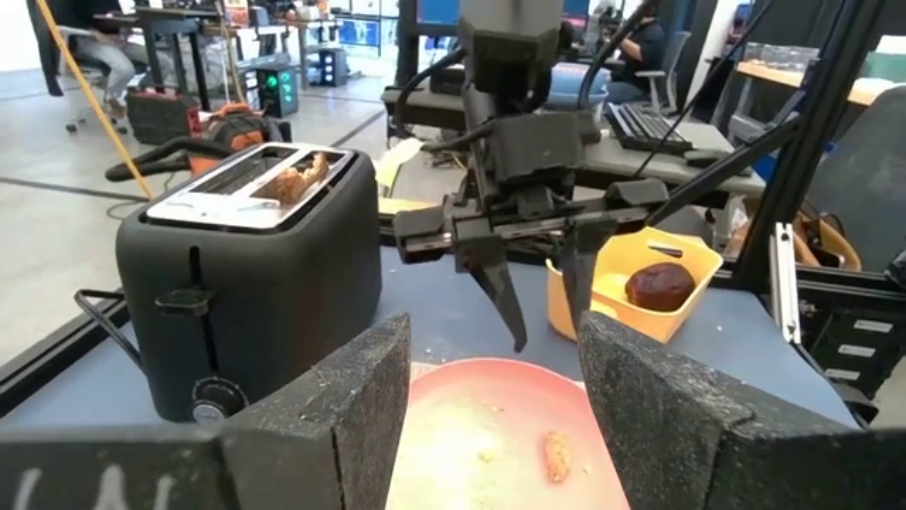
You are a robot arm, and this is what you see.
Q1. how far is the plate at 489,404 in front of gripper along the direction its pointing
Measure in meters. Format: JSON
A1. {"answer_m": 0.234}

